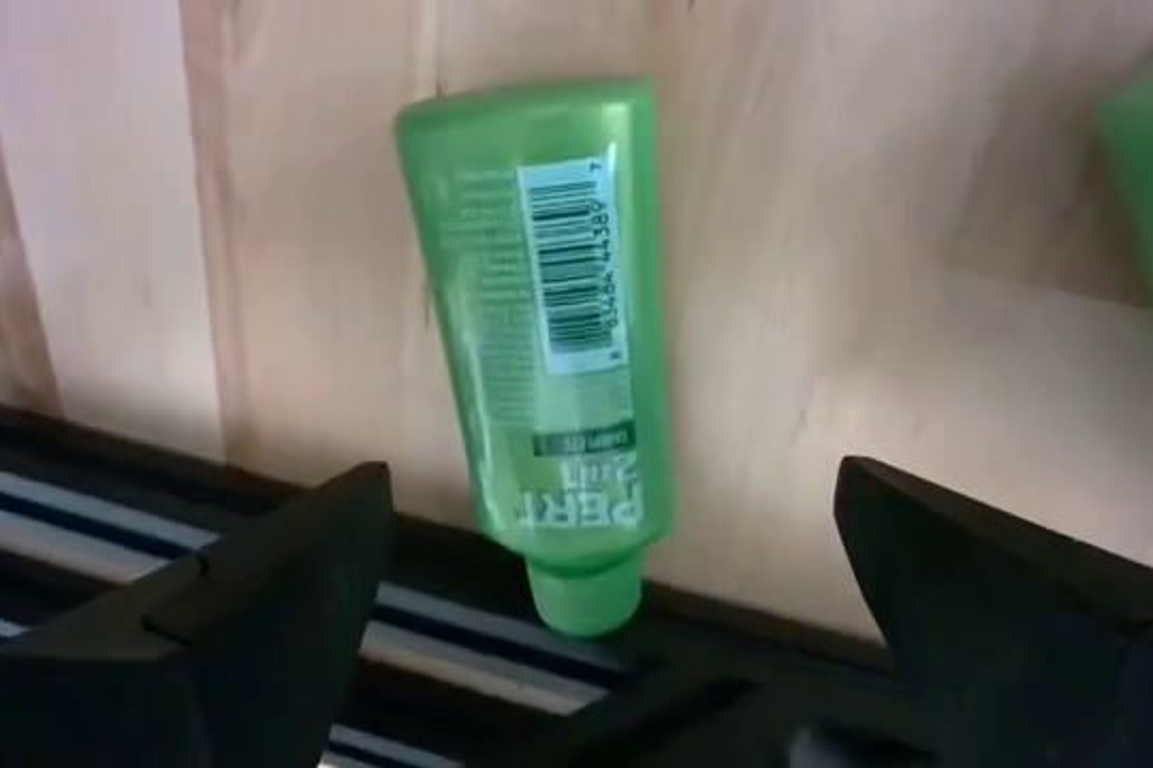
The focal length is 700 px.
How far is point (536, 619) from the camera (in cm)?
14.6
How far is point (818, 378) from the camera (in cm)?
12.4
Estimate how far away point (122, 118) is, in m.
0.131
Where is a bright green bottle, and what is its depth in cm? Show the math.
Pixel: (534, 321)
Edges: (448, 366), (666, 354)
Span in pixels = √((666 − 448)² + (366 − 354)²) = 218 px
Real span ≈ 3.5 cm
Distance from the camera = focal length × real span / span in pixels = 700 × 3.5 / 218 = 11.2 cm
